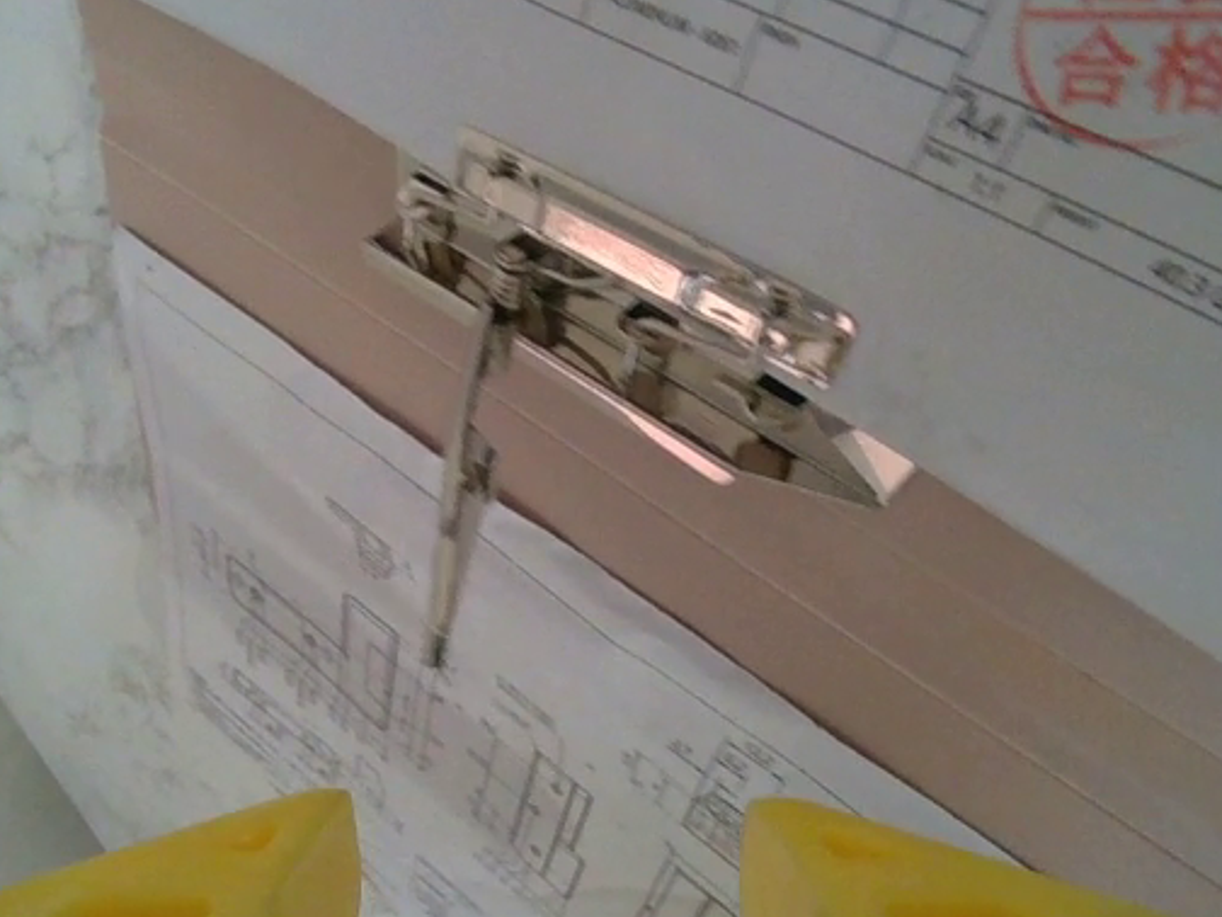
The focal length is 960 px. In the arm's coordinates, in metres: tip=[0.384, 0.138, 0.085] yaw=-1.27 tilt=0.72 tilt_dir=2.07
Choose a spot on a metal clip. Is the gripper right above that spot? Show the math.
Metal clip: pixel (619, 319)
Going straight down, the gripper lands at: (874, 520)
Offset right in the picture ≈ -0.047 m
Offset up in the picture ≈ 0.019 m
Picture right, in the arm's axes = (cos(yaw), sin(yaw)) = (cos(-1.27), sin(-1.27)) = (0.296, -0.955)
Picture up, in the arm's axes = (-sin(yaw), cos(yaw)) = (0.955, 0.296)
Move = offset right × picture right + offset up × picture up = -0.047 × (0.296, -0.955) + 0.019 × (0.955, 0.296) = (0.004, 0.051) m
New position = tip + move = (0.384, 0.138) + (0.004, 0.051) = (0.388, 0.189) m
Distance to move = √(0.004² + 0.051²) = 0.051 m
Lined up (within 0.02 m)? 0.051 ≥ 0.02, so no
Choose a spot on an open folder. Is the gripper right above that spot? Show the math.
Open folder: pixel (813, 595)
Going straight down, the gripper lands at: (874, 520)
Offset right in the picture ≈ -0.008 m
Offset up in the picture ≈ -0.019 m
Picture right, in the arm's axes = (cos(yaw), sin(yaw)) = (cos(-1.27), sin(-1.27)) = (0.296, -0.955)
Picture up, in the arm's axes = (-sin(yaw), cos(yaw)) = (0.955, 0.296)
Move = offset right × picture right + offset up × picture up = -0.008 × (0.296, -0.955) + (-0.019) × (0.955, 0.296) = (-0.021, 0.002) m
New position = tip + move = (0.384, 0.138) + (-0.021, 0.002) = (0.363, 0.140) m
Distance to move = √((-0.021)² + 0.002²) = 0.021 m
Lined up (within 0.02 m)? 0.021 ≥ 0.02, so no
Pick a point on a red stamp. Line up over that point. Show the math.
Red stamp: pixel (1165, 6)
Going straight down, the gripper lands at: (874, 520)
Offset right in the picture ≈ 0.017 m
Offset up in the picture ≈ 0.069 m
Picture right, in the arm's axes = (cos(yaw), sin(yaw)) = (cos(-1.27), sin(-1.27)) = (0.296, -0.955)
Picture up, in the arm's axes = (-sin(yaw), cos(yaw)) = (0.955, 0.296)
Move = offset right × picture right + offset up × picture up = 0.017 × (0.296, -0.955) + 0.069 × (0.955, 0.296) = (0.071, 0.004) m
New position = tip + move = (0.384, 0.138) + (0.071, 0.004) = (0.455, 0.142) m
Distance to move = √(0.071² + 0.004²) = 0.071 m
Lined up before the move (within 0.02 m)? 0.071 ≥ 0.02, so no
